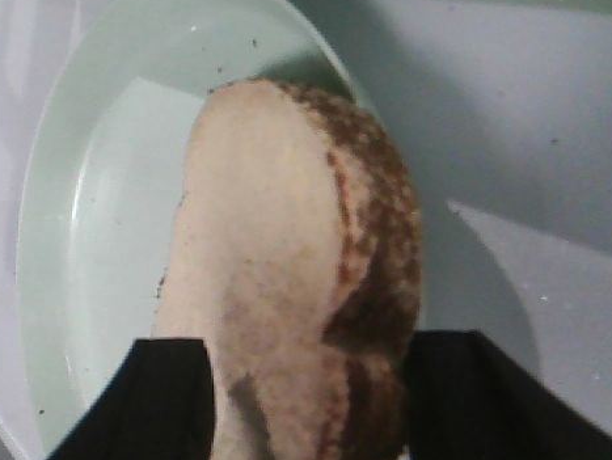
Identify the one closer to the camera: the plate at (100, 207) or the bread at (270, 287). The bread.
